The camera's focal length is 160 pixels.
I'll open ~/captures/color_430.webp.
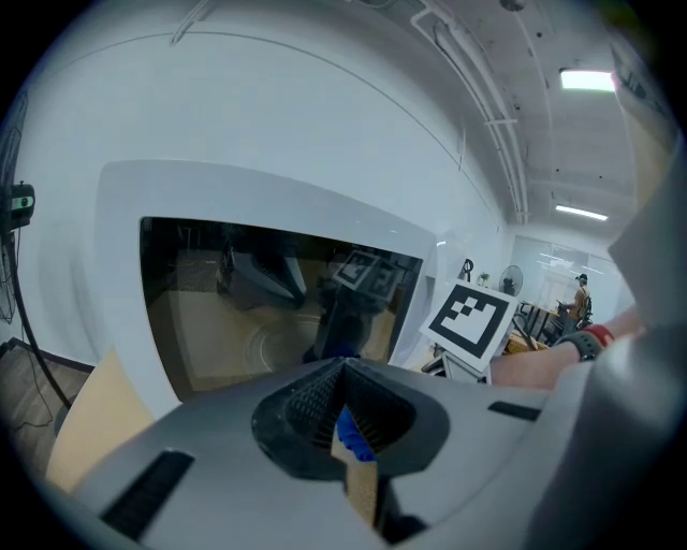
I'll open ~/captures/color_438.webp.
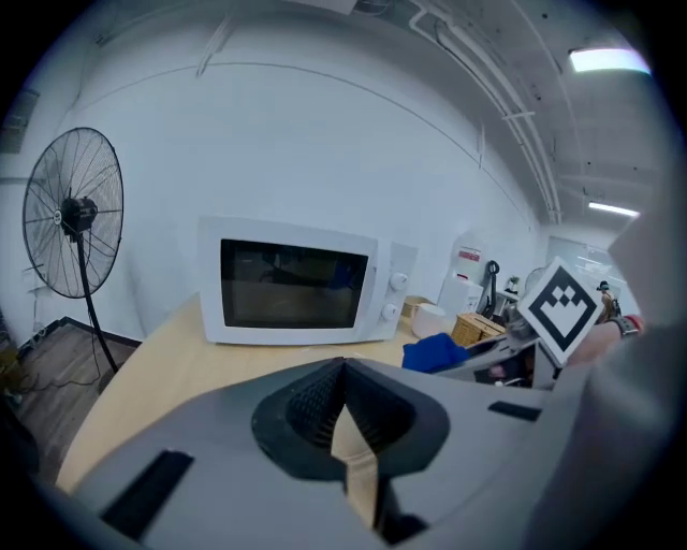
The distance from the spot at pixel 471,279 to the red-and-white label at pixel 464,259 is 8.7 inches.
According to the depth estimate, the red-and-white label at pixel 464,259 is 52.0 inches from the camera.
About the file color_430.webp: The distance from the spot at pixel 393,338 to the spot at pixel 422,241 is 5.5 inches.
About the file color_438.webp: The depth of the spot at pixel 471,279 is 52.5 inches.
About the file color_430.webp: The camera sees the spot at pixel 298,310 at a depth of 5.3 inches.
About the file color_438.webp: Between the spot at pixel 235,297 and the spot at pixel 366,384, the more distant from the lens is the spot at pixel 235,297.
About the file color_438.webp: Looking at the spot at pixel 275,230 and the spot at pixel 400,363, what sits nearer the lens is the spot at pixel 275,230.
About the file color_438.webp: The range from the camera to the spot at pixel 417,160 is 42.0 inches.
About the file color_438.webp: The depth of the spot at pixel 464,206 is 52.6 inches.
